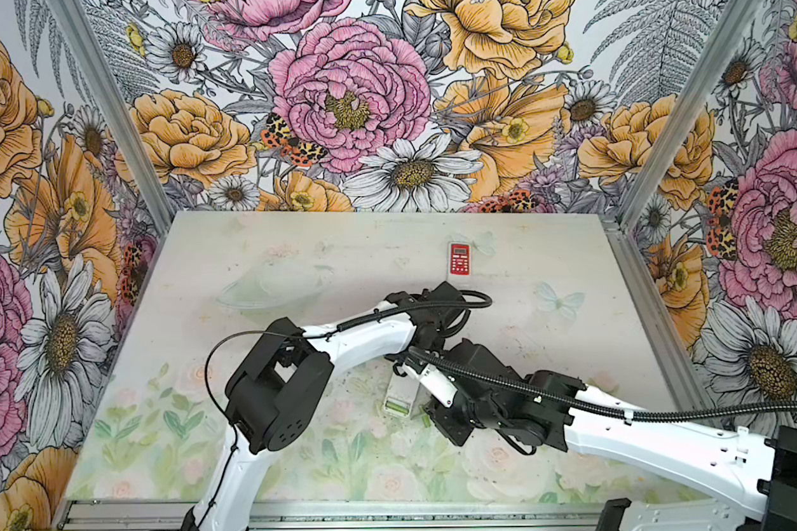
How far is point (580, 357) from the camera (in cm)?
99.9
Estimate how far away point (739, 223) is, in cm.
89.8
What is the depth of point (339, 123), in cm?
106.4
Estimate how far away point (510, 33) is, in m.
0.921
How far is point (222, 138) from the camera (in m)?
1.097
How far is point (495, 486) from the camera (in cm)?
83.3
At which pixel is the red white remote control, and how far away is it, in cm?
(459, 252), 115.3 cm
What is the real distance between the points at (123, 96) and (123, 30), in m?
0.144
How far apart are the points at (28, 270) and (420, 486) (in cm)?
74.2
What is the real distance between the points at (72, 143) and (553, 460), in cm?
105.1
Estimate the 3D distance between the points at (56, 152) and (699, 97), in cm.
123.6
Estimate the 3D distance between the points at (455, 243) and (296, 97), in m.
0.499
